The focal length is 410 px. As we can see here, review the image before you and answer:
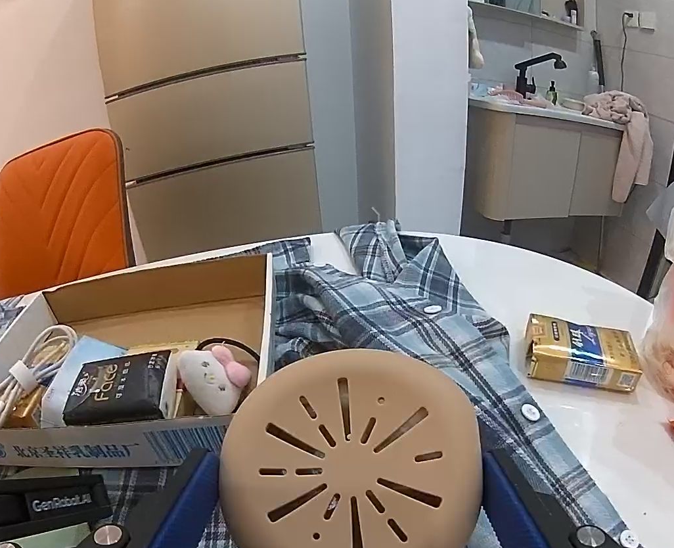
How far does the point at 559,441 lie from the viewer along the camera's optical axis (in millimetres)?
191

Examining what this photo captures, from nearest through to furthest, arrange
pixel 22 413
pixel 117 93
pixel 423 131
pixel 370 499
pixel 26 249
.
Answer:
pixel 370 499 → pixel 22 413 → pixel 26 249 → pixel 117 93 → pixel 423 131

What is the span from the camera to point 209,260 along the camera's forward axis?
34.2 cm

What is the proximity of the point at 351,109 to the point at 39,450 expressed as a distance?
1575 mm

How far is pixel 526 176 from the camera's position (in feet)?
4.243

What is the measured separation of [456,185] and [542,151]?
359 millimetres

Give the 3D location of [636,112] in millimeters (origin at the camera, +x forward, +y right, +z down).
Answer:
(1205, 1177, -720)

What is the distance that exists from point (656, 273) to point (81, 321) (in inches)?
81.85

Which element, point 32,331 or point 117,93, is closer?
point 32,331

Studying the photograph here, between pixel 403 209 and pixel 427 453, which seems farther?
pixel 403 209

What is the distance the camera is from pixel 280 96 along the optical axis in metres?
0.967

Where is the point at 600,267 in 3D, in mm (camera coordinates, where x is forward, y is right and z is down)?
(1781, 1360, -91)

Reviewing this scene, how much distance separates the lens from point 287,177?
107.2 centimetres

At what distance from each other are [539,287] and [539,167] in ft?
3.710

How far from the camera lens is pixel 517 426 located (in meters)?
0.197

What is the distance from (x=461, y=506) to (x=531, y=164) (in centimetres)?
142.0

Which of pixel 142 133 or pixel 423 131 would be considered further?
pixel 423 131

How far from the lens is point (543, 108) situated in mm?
1176

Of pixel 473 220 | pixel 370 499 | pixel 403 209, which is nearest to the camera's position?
pixel 370 499

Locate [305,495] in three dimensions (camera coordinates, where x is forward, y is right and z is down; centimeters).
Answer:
(9.3, -0.8, 5.6)

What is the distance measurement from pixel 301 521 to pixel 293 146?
104.1 cm

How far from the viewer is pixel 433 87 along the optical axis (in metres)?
1.101

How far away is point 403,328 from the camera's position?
0.260 metres
